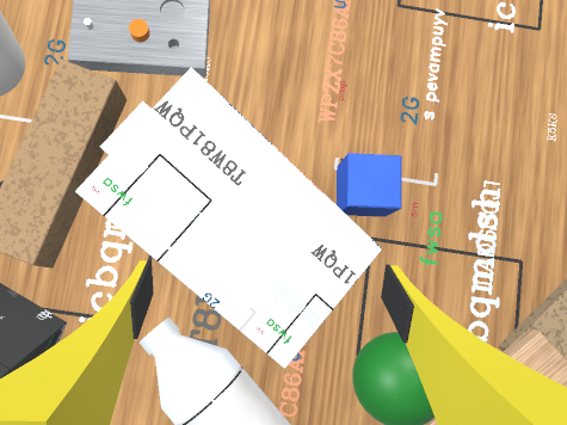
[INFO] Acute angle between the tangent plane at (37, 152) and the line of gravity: 90°
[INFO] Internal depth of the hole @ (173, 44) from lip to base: 12 mm
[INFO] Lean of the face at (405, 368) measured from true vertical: 66°
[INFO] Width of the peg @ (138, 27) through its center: 16 mm
